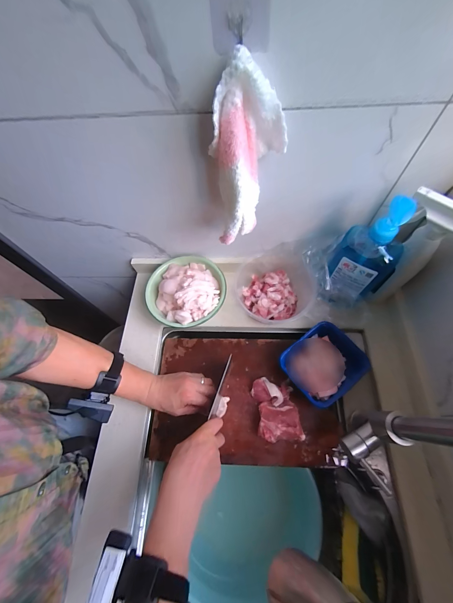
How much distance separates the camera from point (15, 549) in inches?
8.70

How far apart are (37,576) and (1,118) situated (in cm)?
52.8

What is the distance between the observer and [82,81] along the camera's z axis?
0.296 meters

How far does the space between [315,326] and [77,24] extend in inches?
21.41

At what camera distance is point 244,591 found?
1.497ft

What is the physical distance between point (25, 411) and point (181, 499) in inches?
9.10

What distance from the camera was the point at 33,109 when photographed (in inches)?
12.54

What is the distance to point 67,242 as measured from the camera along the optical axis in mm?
568

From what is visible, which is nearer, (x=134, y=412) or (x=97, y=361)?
(x=97, y=361)

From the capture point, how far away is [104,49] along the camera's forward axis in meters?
0.264

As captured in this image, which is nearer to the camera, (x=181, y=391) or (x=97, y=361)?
(x=97, y=361)

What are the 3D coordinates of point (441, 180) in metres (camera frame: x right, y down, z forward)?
(0.340, -0.192, 0.384)

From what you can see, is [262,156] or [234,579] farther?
[234,579]

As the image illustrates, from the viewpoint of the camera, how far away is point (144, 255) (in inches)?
23.30

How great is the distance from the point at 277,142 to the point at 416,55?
0.762 feet

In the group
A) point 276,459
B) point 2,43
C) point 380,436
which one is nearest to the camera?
point 2,43

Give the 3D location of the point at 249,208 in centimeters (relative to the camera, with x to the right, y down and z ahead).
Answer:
(3.6, -14.4, 37.5)

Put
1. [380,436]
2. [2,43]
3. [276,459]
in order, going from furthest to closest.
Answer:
[276,459]
[380,436]
[2,43]

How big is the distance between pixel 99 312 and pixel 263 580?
911 millimetres

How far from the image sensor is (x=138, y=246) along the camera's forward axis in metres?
0.560

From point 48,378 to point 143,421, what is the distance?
202 mm

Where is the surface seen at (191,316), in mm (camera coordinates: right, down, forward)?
(-75, 32, 516)

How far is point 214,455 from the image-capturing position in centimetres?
37.1
